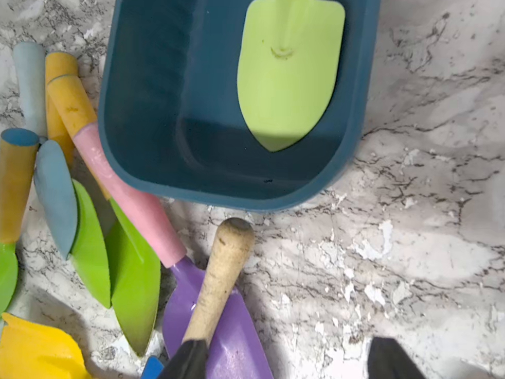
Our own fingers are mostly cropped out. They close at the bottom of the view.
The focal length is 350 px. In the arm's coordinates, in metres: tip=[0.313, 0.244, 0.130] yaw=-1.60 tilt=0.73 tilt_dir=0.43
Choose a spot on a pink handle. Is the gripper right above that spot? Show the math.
Pink handle: at (140, 205)
Where the gripper would land: (355, 293)
Gap right in the image ~ -0.125 m
Gap up in the image ~ 0.048 m
Image right, in the arm's axes = (cos(yaw), sin(yaw)) = (cos(-1.60), sin(-1.60)) = (-0.029, -1.000)
Image up, in the arm's axes = (-sin(yaw), cos(yaw)) = (1.000, -0.029)
Move = gap right * image right + gap up * image up = -0.125 * (-0.029, -1.000) + 0.048 * (1.000, -0.029) = (0.052, 0.124) m
Target = tip + move = (0.313, 0.244) + (0.052, 0.124) = (0.365, 0.368) m
Length of the move = sqrt(0.052**2 + 0.124**2) = 0.134 m
Lined up (within 0.02 m)? 0.134 >= 0.02, so no
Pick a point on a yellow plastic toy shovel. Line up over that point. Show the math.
Yellow plastic toy shovel: at (294, 24)
Where the gripper would land: (355, 293)
Gap right in the image ~ -0.031 m
Gap up in the image ~ 0.158 m
Image right, in the arm's axes = (cos(yaw), sin(yaw)) = (cos(-1.60), sin(-1.60)) = (-0.029, -1.000)
Image up, in the arm's axes = (-sin(yaw), cos(yaw)) = (1.000, -0.029)
Move = gap right * image right + gap up * image up = -0.031 * (-0.029, -1.000) + 0.158 * (1.000, -0.029) = (0.159, 0.026) m
Target = tip + move = (0.313, 0.244) + (0.159, 0.026) = (0.472, 0.270) m
Length of the move = sqrt(0.159**2 + 0.026**2) = 0.161 m
Lined up to begin with (within 0.02 m)? 0.161 >= 0.02, so no
